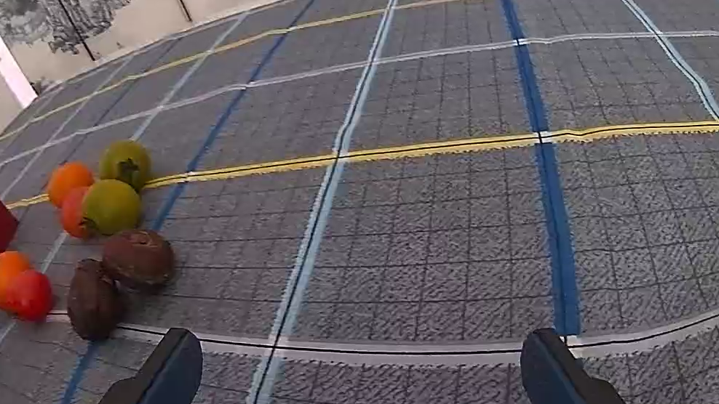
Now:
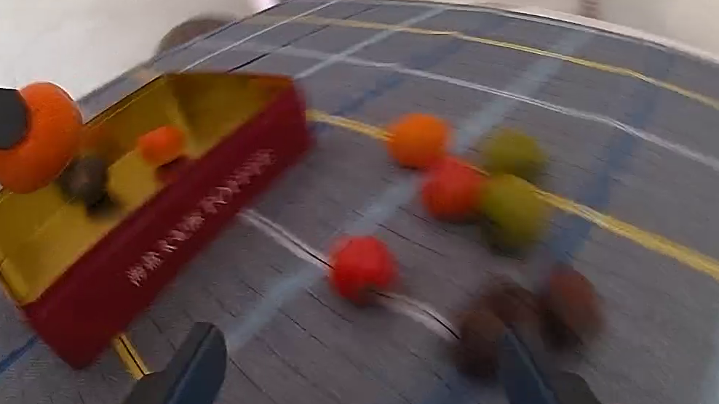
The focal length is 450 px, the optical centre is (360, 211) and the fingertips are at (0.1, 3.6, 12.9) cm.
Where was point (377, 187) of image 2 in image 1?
[55, 236]
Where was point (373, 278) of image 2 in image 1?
[34, 303]
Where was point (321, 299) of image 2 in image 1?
[20, 333]
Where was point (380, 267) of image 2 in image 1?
[37, 293]
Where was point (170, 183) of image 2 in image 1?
out of view
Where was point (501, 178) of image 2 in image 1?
[92, 188]
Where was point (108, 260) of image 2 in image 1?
out of view
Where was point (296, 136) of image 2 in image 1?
[1, 225]
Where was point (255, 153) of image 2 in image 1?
out of view
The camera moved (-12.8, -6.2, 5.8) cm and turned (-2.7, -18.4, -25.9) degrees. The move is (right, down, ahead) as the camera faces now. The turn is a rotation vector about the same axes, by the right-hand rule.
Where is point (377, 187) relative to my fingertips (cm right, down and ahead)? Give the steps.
In image 1: (55, 236)
Lens distortion: too large to triangulate
Depth by eye ≈ 28.1 cm
Right of the camera = (x - centre x) * depth / focal length = (377 - 360) * 28.1 / 450 = 1.1 cm
Down from the camera = (y - centre y) * depth / focal length = (187 - 211) * 28.1 / 450 = -1.5 cm
Offset = (right, down, depth) - fingertips = (1.1, -1.5, 28.1) - (0.1, 3.6, 12.9) = (1.0, -5.1, 15.2) cm
Would closing now pinch that exact spot? no
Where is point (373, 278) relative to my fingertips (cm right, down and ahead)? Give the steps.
In image 1: (34, 303)
Lens distortion: too large to triangulate
Depth by eye ≈ 19.8 cm
Right of the camera = (x - centre x) * depth / focal length = (373 - 360) * 19.8 / 450 = 0.6 cm
Down from the camera = (y - centre y) * depth / focal length = (278 - 211) * 19.8 / 450 = 2.9 cm
Offset = (right, down, depth) - fingertips = (0.6, 2.9, 19.8) - (0.1, 3.6, 12.9) = (0.5, -0.7, 6.9) cm
Would closing now pinch that exact spot? no
